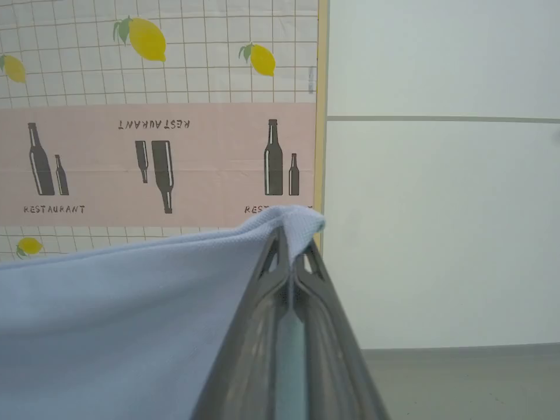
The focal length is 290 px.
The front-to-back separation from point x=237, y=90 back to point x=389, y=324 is 218 millimetres.
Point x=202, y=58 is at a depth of 690 millimetres.
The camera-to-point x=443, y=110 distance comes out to 789 millimetres.
